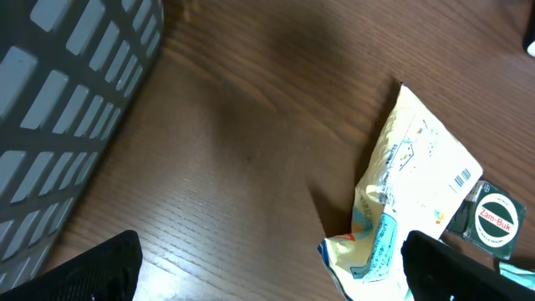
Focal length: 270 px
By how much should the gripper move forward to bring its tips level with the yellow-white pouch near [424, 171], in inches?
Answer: 5.7
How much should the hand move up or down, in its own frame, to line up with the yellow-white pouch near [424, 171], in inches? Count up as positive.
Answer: -2.2
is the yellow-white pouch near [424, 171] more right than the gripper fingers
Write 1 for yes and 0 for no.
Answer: 1
